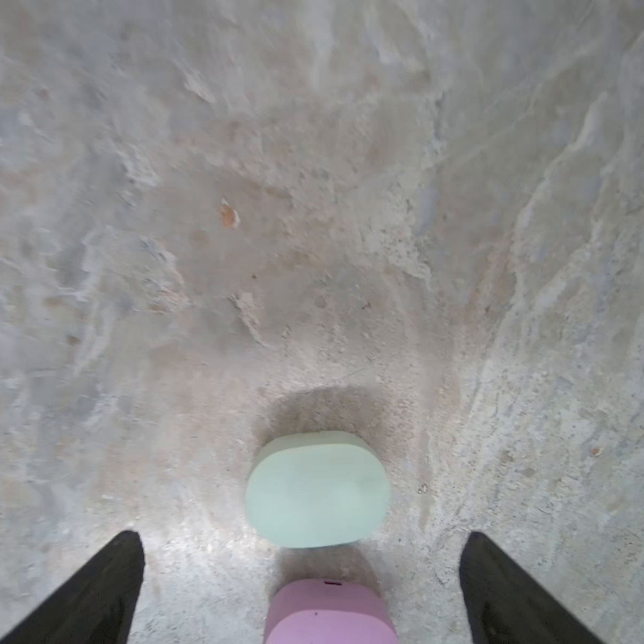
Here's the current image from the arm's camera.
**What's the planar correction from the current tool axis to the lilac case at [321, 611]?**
The gripper should go 1.0 cm right and 7.7 cm down.

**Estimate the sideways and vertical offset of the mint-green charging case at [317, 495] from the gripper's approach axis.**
Move 0.8 cm right and 3.0 cm down.

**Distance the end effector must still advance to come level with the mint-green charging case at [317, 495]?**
The mint-green charging case at [317, 495]: 4.3 cm.

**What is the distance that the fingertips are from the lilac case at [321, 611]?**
8.3 cm.

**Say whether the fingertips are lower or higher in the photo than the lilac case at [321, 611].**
In the photo, the fingertips appear higher than the lilac case at [321, 611].

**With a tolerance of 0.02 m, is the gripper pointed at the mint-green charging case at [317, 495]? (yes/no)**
no

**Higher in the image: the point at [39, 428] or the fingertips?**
In the image, the point at [39, 428] appears higher than the fingertips.

